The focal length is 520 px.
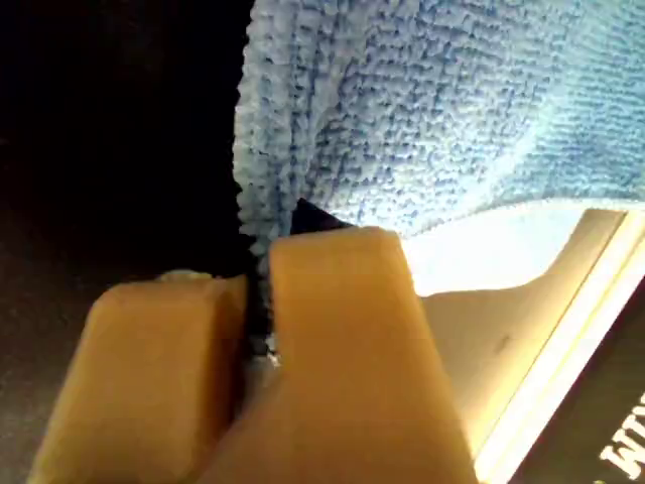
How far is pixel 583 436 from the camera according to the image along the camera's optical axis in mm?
396

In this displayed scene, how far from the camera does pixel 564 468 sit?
1.333ft

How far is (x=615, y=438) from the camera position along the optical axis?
380 mm

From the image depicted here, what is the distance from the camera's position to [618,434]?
37.9 cm

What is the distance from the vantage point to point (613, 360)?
0.38 m

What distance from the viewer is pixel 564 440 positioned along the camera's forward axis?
40.5cm

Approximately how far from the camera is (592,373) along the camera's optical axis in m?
0.39

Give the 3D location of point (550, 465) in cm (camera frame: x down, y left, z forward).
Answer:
(16.3, -17.5, 41.2)

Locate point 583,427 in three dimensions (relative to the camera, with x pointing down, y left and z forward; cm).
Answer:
(12.7, -19.3, 39.5)

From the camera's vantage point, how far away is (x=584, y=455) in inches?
15.60

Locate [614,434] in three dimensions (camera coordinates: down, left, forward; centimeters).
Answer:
(12.7, -20.9, 38.1)

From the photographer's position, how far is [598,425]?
388 millimetres
